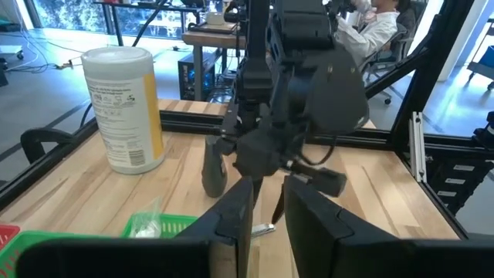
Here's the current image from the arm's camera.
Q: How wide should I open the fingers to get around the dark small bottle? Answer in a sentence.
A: My estimate is 0.035 meters.
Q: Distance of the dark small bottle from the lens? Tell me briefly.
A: Approximately 0.403 meters.
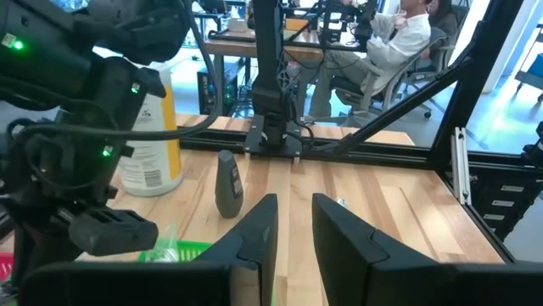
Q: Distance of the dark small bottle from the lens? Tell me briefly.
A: Approximately 0.411 meters.
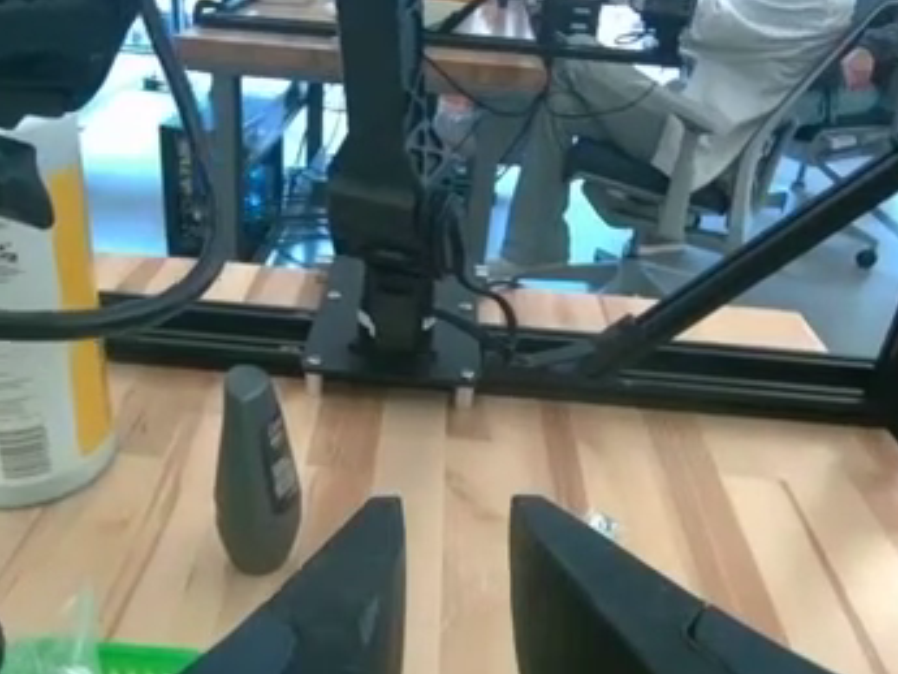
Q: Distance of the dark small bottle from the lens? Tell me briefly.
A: Approximately 0.415 meters.
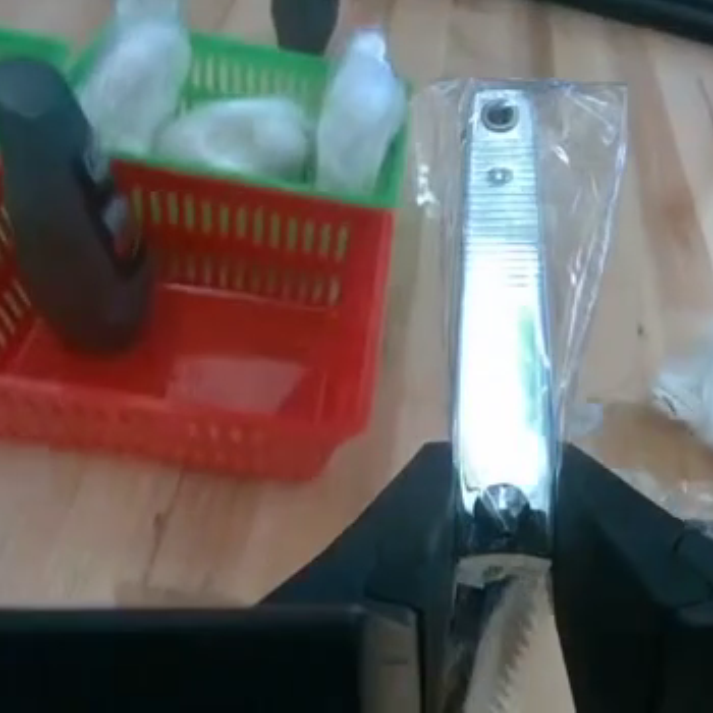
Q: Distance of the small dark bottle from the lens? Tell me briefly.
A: Approximately 0.217 meters.
